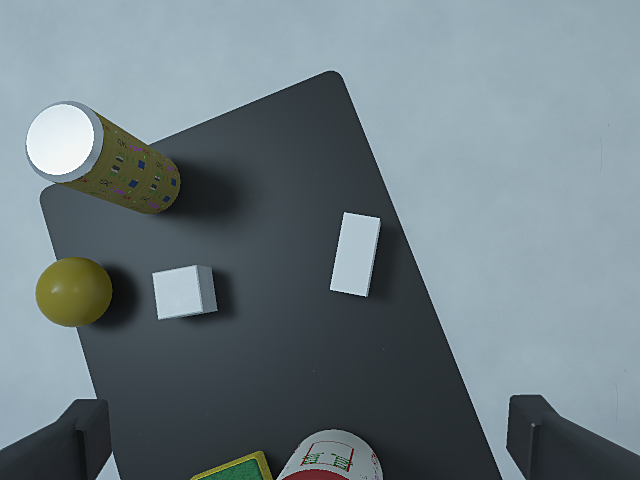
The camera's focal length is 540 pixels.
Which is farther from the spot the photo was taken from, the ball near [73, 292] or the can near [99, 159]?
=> The ball
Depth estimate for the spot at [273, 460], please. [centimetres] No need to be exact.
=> 43 centimetres
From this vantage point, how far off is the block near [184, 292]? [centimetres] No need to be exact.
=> 42 centimetres
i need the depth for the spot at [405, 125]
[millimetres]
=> 447 millimetres
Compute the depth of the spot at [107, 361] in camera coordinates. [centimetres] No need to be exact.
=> 46 centimetres
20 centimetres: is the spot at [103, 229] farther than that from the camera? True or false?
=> True
